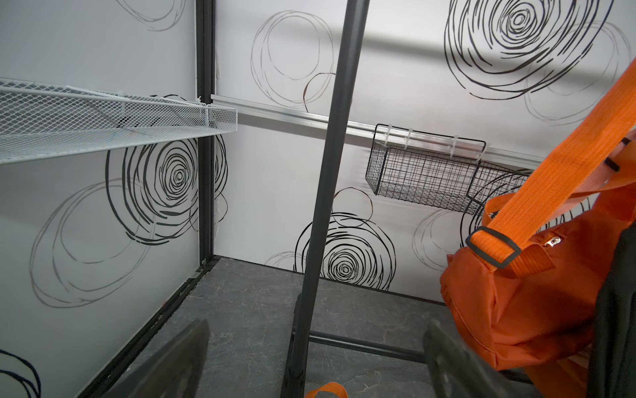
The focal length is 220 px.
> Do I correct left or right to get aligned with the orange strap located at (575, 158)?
right
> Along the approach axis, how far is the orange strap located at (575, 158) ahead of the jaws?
roughly 15.7 cm
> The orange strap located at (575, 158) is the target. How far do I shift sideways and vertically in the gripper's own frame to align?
right 26.3 cm / up 2.3 cm
